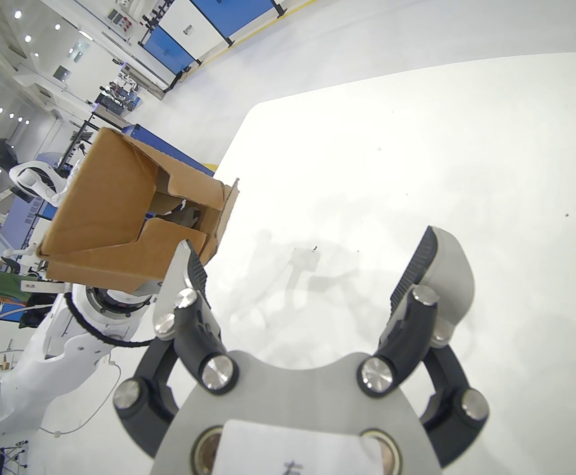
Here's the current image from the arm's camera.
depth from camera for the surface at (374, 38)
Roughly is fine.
154 cm.
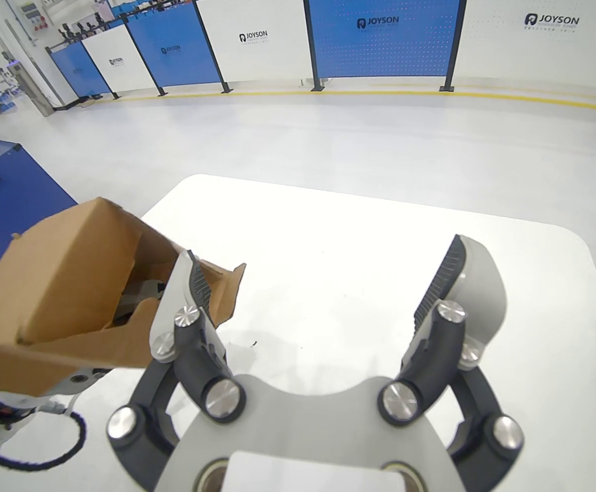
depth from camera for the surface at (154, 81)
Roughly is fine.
373 cm.
